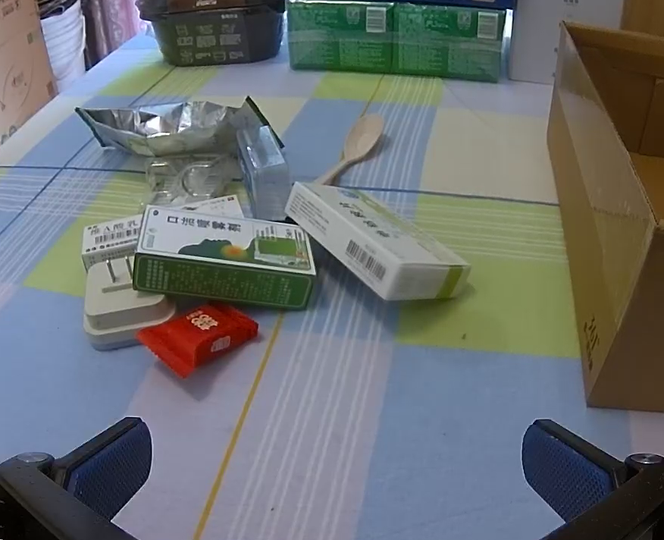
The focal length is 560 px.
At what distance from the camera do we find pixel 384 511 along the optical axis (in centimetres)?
26.3

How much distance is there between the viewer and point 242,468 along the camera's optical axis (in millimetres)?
288

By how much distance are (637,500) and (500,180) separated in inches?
17.16

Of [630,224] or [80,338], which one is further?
[80,338]

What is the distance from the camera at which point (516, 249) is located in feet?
1.326

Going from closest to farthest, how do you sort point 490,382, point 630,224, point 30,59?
point 630,224 < point 490,382 < point 30,59

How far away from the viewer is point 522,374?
31.9cm

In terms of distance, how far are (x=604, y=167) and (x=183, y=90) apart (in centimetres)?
53.8

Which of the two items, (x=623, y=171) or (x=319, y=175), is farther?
(x=319, y=175)

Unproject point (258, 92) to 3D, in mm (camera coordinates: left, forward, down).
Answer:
(87, 651, -209)

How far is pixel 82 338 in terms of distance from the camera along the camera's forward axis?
38.5 centimetres

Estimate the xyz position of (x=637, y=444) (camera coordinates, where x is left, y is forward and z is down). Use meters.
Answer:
(-0.165, 0.267, 0.093)

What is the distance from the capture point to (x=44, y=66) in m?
1.365

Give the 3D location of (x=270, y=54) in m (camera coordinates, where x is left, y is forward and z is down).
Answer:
(0.081, 0.729, -0.288)

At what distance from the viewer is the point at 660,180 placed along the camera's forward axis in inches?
18.57

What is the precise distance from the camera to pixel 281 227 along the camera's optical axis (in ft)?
1.316

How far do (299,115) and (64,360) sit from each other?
0.361 m

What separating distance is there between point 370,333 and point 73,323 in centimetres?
22.2

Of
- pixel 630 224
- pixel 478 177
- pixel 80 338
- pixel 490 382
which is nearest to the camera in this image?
pixel 630 224

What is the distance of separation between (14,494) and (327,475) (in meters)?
0.226

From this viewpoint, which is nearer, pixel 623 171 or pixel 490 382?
pixel 623 171

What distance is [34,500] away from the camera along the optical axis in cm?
7.1

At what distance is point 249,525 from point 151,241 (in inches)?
7.60
